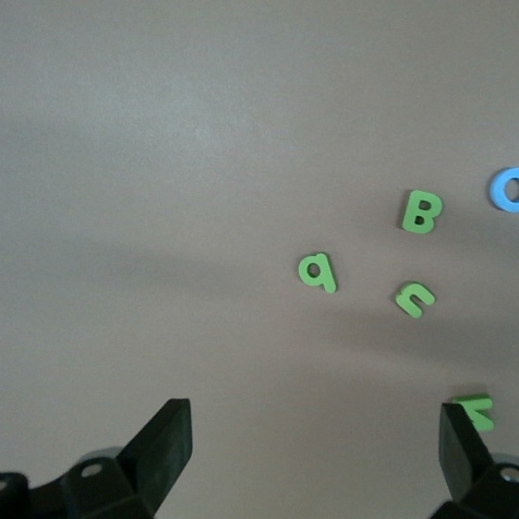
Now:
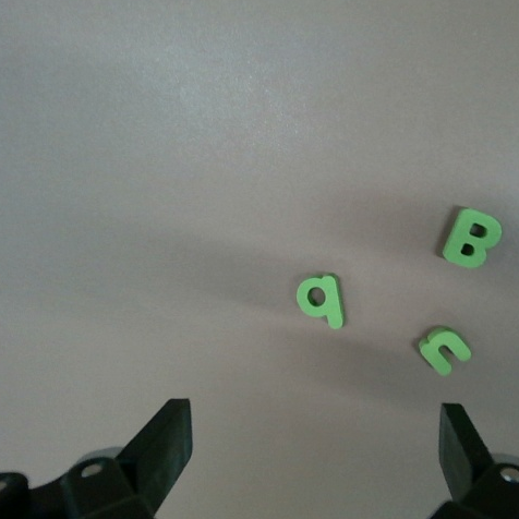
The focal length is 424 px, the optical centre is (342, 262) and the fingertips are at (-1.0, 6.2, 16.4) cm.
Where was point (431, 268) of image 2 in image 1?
[395, 238]
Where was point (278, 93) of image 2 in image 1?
[267, 125]
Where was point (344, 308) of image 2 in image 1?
[335, 276]
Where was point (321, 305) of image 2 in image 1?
[318, 276]
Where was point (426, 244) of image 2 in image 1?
[390, 220]
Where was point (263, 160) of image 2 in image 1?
[262, 174]
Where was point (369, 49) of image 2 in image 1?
[328, 86]
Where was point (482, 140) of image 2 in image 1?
[419, 139]
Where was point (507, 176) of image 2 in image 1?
[440, 163]
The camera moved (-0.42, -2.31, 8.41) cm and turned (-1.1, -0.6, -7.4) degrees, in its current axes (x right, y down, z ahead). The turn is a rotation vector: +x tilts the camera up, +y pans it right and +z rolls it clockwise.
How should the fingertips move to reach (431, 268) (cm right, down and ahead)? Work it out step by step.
Same point in image 1: (395, 238)
Lens distortion: small
Without the rotation = (395, 238) rotated by (1.1, 0.6, 7.4) degrees = (403, 237)
Disparity in y = 237 − 268 = -31 px
Pixels from centre = 237 − 262 = -25 px
Depth = (focal length × move down − pixels from centre × move ahead) / disparity = (424 × (-2.31) − (-25) × 8.41) / (-31) = (-979.44 − (-210.25)) / (-31) = -769.19 / (-31) = 24.8 cm
Right of the camera = (x − centre x) × depth / focal length = (431 − 342) × 24.8 / 424 = 5.2 cm
Down from the camera = (y − centre y) × depth / focal length = (268 − 262) × 24.8 / 424 = 0.4 cm
From the fingertips = (right, down, depth) − fingertips = (5.2, 0.4, 24.8) − (-1.0, 6.2, 16.4) = (6.2, -5.8, 8.4) cm
Between the fingers? no
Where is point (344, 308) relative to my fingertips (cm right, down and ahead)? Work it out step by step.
Same point in image 1: (335, 276)
Lens distortion: small
Without the rotation = (335, 276) rotated by (1.1, 0.6, 7.4) degrees = (338, 267)
Disparity in y = 267 − 308 = -41 px
Pixels from centre = 267 − 262 = 5 px
Depth = (focal length × move down − pixels from centre × move ahead) / disparity = (424 × (-2.31) − 5 × 8.41) / (-41) = (-979.44 − 42.05) / (-41) = -1021.49 / (-41) = 24.9 cm
Right of the camera = (x − centre x) × depth / focal length = (344 − 342) × 24.9 / 424 = 0.1 cm
Down from the camera = (y − centre y) × depth / focal length = (308 − 262) × 24.9 / 424 = 2.7 cm
From the fingertips = (right, down, depth) − fingertips = (0.1, 2.7, 24.9) − (-1.0, 6.2, 16.4) = (1.1, -3.5, 8.5) cm
Between the fingers? no
